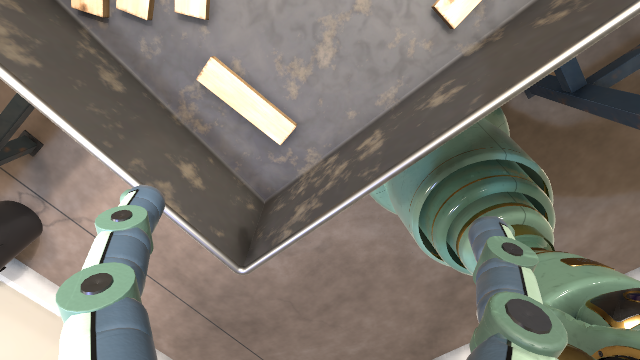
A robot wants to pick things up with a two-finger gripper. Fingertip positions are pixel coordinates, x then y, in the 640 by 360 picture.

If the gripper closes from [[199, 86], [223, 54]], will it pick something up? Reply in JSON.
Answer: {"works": false, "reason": "off_balance"}

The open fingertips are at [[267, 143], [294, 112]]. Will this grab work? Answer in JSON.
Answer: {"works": false, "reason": "off_balance"}

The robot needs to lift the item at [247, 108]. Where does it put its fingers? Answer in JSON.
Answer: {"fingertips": [[238, 116], [261, 86]]}

